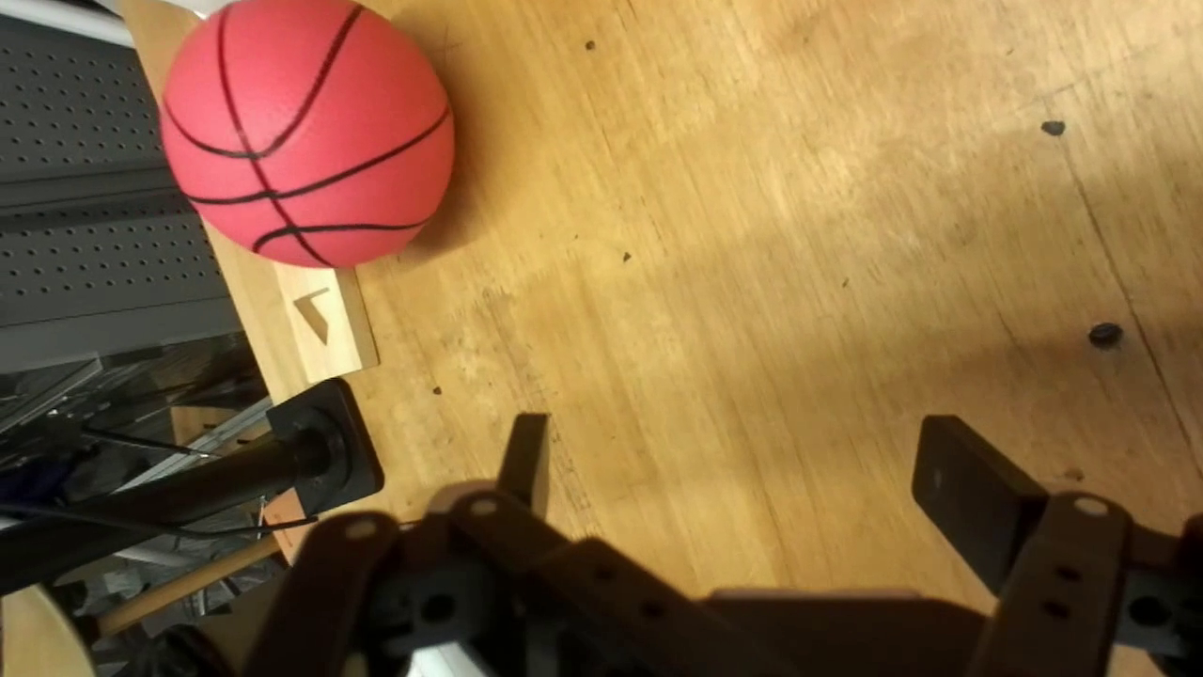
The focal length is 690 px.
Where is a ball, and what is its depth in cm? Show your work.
Location: (306, 111)
Edge pixels: (162, 133), (452, 133)
Size in the image = 452 - 162 = 290 px
Real size ≈ 11.9 cm
Distance = focal length * real size / size in the image = 690 * 11.9 / 290 = 28.3 cm
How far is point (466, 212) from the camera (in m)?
0.351
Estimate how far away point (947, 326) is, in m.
0.248
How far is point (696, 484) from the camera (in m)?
0.311
